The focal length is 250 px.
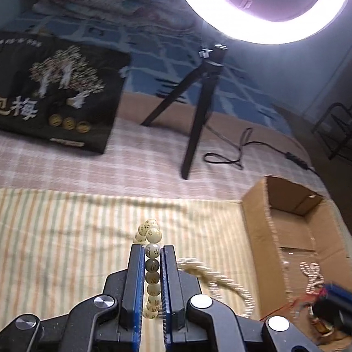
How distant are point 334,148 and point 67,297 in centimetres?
224.4

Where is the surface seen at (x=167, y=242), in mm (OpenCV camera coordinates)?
(-10, 79, 295)

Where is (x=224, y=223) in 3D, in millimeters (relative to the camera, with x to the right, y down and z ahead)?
(70, 67, 353)

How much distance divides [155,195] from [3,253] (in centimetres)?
20.7

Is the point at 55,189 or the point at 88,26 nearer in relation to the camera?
the point at 55,189

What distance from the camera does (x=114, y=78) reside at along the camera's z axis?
28.8 centimetres

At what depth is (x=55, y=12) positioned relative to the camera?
758mm

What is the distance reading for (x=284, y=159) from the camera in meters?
0.57

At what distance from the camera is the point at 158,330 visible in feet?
0.72

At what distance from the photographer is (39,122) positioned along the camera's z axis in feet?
0.97

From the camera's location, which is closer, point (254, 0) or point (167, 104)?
point (254, 0)

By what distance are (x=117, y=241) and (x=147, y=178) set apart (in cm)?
11.1

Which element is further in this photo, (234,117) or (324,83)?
(324,83)

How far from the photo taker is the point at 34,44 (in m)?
0.25

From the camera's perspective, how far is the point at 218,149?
479 mm

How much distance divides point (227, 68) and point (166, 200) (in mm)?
855

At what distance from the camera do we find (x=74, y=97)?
291 millimetres
